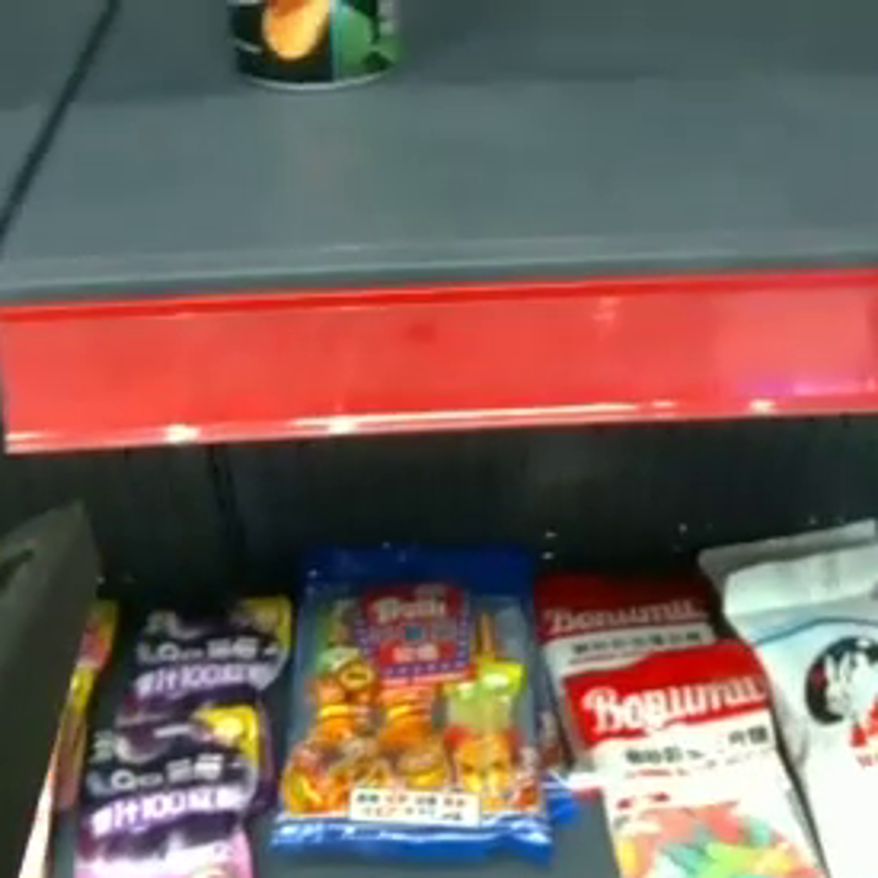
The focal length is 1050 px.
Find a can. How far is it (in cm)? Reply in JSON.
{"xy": [308, 59], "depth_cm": 39.0}
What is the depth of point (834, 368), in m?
0.299
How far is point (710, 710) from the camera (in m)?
0.637
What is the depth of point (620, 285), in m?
0.289
